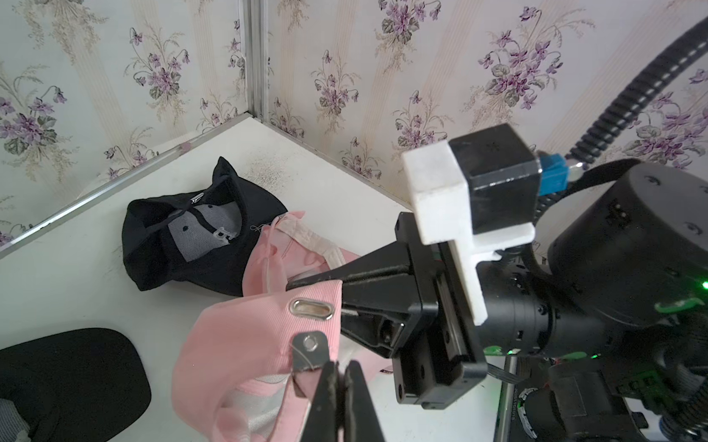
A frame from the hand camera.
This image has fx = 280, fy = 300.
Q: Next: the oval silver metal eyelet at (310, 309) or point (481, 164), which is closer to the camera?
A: point (481, 164)
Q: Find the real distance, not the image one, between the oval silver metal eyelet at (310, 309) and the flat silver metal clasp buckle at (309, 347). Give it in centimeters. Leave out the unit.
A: 1.9
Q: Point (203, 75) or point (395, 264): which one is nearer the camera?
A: point (395, 264)
